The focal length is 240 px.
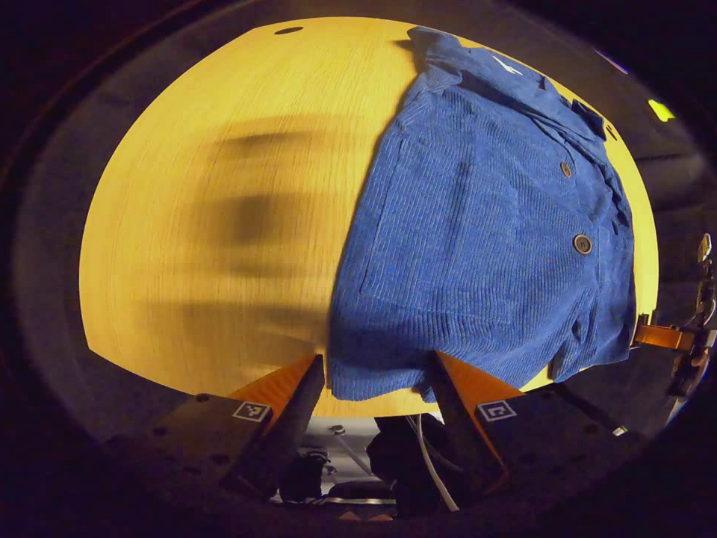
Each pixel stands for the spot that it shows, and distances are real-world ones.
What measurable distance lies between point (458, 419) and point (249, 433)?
8.1 centimetres

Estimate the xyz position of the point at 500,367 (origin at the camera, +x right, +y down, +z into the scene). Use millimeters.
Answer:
(121, 96, 163)

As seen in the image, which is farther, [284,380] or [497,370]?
[497,370]

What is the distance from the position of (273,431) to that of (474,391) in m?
0.085

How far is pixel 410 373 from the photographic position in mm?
158

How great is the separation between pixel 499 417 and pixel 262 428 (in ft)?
0.266

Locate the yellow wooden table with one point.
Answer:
[210, 224]

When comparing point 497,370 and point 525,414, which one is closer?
point 525,414

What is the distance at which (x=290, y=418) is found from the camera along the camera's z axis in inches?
2.95

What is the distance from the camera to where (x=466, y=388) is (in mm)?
88

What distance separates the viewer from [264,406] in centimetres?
7.2

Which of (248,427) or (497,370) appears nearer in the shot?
(248,427)

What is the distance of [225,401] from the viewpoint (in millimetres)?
70

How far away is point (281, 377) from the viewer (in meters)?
0.107

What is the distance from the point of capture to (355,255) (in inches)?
6.52

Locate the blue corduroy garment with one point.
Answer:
(486,232)

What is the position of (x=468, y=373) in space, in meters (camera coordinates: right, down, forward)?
(0.056, 0.061, 0.103)

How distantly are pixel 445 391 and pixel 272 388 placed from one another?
3.37 inches

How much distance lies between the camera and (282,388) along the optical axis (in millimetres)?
95
